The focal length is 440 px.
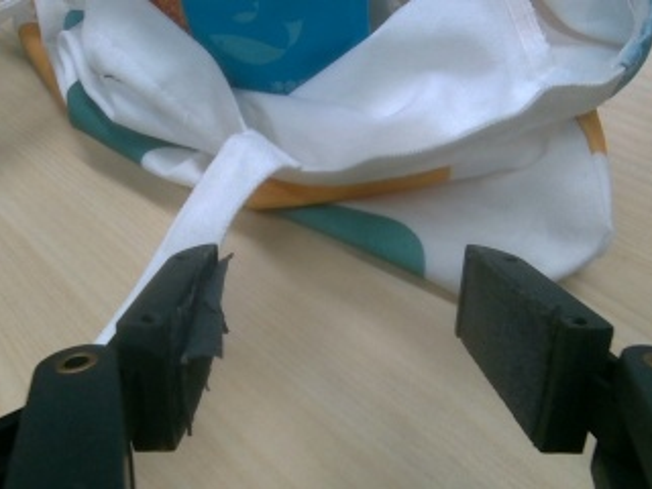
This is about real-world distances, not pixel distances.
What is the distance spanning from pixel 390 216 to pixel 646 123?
5.51 inches

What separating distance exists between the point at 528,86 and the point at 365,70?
0.061 metres

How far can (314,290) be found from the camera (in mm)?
177

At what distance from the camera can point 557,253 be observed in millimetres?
172

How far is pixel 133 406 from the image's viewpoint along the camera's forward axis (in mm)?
68

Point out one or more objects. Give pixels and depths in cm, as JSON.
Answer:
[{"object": "bag", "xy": [479, 113], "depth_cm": 16.6}]

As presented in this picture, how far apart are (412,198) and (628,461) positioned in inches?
5.15

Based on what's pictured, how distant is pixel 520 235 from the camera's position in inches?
6.91

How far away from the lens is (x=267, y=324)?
0.555 feet

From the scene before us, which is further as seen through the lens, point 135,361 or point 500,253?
point 500,253

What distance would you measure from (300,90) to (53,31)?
0.159 metres

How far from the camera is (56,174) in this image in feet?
0.717

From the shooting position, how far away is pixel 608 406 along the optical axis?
0.225 feet

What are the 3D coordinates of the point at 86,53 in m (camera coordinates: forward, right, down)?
(0.194, -0.109, -0.087)

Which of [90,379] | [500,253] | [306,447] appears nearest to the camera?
[90,379]

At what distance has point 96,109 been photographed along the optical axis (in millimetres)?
201

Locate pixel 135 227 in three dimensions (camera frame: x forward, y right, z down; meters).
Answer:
(0.198, -0.087, -0.008)

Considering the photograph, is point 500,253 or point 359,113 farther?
point 359,113
